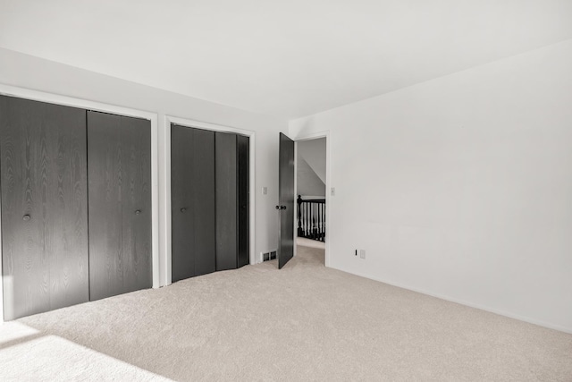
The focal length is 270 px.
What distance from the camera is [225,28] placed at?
1.93 m

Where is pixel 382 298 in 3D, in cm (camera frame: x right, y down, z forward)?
(101, 113, 282)

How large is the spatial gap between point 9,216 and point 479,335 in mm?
3995

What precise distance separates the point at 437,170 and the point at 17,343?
3.93 metres

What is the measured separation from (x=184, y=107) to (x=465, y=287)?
367 centimetres

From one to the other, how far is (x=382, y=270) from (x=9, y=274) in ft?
12.2

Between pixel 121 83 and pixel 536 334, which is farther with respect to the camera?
pixel 121 83

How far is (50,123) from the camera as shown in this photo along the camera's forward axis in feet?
8.08

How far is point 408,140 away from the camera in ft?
10.2

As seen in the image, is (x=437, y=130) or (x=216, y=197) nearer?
(x=437, y=130)

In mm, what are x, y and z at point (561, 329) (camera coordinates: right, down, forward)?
(2217, 1114, 2158)

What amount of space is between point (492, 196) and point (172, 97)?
11.7ft

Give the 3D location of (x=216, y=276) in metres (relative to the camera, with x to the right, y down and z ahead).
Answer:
(-0.89, 1.10, 3.44)

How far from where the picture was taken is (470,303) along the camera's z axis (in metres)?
2.62

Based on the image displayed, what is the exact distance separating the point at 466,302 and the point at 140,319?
3060 mm

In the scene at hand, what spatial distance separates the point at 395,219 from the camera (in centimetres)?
320

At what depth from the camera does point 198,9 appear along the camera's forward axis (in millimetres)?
1725

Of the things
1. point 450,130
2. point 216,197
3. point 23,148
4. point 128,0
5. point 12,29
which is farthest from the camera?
point 216,197

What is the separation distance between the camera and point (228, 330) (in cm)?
216

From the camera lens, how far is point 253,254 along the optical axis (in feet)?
13.1

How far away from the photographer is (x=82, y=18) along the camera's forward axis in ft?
6.00

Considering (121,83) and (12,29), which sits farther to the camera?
(121,83)

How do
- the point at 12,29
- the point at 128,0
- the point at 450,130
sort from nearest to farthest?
1. the point at 128,0
2. the point at 12,29
3. the point at 450,130
